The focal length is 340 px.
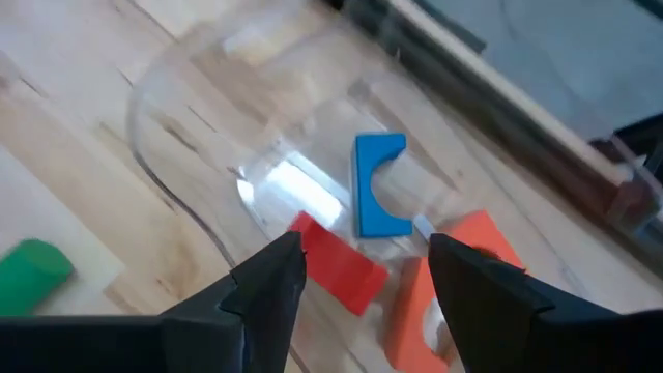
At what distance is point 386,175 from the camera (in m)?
0.231

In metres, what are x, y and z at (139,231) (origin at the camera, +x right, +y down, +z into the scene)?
(-0.128, 0.028, 0.216)

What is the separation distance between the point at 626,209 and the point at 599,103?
0.274ft

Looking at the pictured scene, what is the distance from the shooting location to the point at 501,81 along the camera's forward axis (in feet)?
0.743

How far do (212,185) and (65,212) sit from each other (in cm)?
9.5

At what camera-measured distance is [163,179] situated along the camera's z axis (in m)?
0.223

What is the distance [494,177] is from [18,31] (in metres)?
0.353

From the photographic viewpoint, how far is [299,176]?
22.8cm

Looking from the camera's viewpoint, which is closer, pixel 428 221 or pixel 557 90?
pixel 428 221

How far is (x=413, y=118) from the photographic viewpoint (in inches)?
9.48

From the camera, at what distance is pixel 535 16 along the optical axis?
0.265 metres

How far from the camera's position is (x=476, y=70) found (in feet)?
0.745

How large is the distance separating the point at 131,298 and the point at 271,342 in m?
0.175

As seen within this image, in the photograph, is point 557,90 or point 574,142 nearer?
point 574,142

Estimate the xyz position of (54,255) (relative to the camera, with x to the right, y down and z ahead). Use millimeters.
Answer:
(-172, 41, 202)

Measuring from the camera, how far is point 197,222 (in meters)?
0.219

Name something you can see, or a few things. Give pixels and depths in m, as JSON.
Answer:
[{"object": "red block", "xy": [337, 263], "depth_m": 0.193}, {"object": "blue arch", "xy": [367, 197], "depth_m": 0.196}, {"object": "orange block", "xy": [413, 311], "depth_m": 0.182}, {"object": "green cylinder", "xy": [33, 263], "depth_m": 0.184}]
